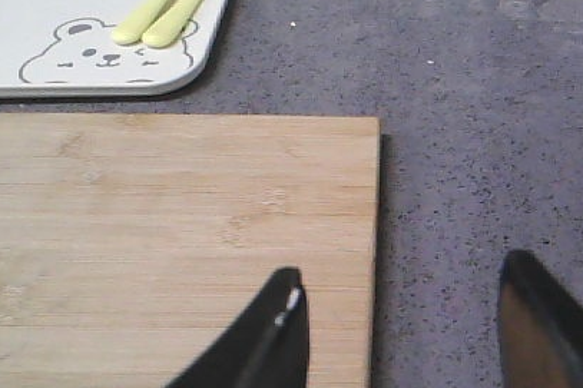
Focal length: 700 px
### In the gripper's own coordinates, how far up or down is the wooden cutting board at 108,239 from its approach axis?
down by 0.104m

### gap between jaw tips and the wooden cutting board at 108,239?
0.268m

